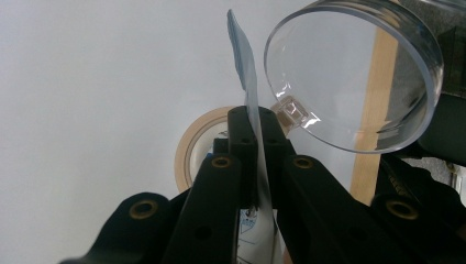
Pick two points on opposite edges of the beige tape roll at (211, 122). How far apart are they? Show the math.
Real size ≈ 5.3 cm
Opposite edges: (176, 178), (217, 108)
Size in pixels = √((217 - 176)² + (178 - 108)²) = 81 px
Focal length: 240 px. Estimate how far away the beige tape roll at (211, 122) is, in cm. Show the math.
Distance from the camera = focal length · real size / size in pixels = 240 · 5.3 / 81 = 15.7 cm
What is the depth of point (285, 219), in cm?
7.8
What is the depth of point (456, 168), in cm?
102.9
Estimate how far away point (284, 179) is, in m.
0.077
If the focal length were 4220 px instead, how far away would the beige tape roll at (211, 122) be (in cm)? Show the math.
Distance from the camera = focal length · real size / size in pixels = 4220 · 5.3 / 81 = 276.1 cm
